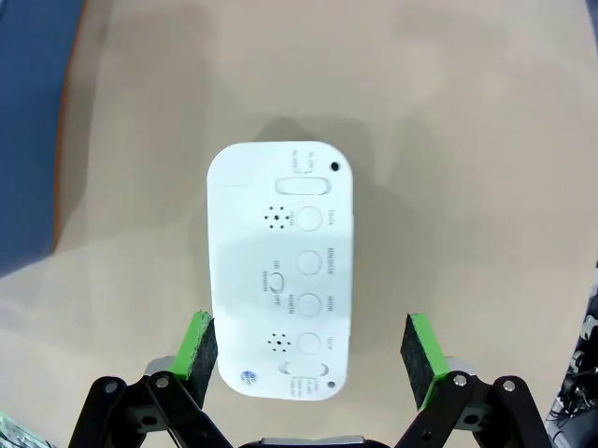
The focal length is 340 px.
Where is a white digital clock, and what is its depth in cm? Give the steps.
Location: (280, 270)
Opposite edges: (209, 271), (352, 271)
Size in the image = 352 - 209 = 143 px
True size ≈ 7.1 cm
Distance from the camera = focal length * true size / size in the image = 340 * 7.1 / 143 = 16.9 cm
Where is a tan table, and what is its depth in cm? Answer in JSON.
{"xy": [486, 140], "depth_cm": 18.5}
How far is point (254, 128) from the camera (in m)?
0.200
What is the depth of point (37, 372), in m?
0.255
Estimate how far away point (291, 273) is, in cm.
16.1
